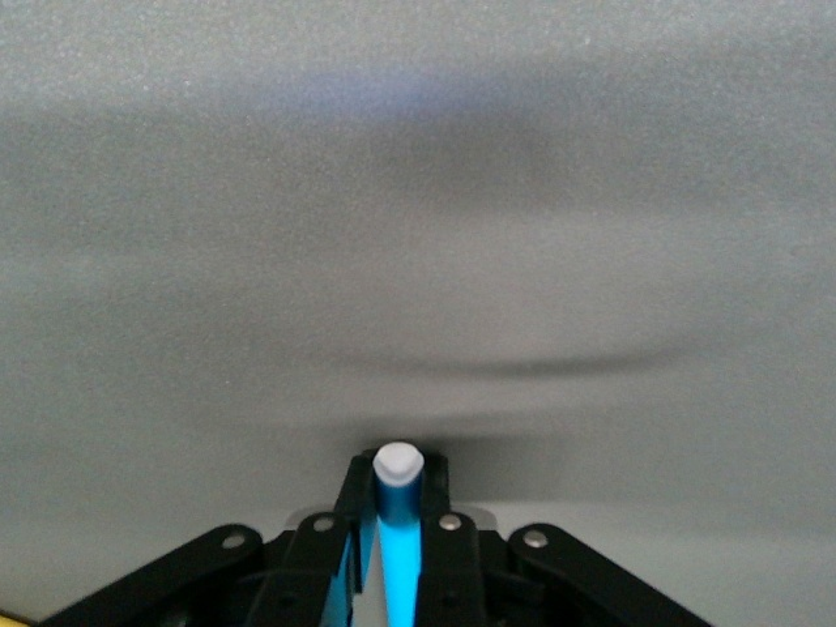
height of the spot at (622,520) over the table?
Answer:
0.000 m
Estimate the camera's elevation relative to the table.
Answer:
0.116 m
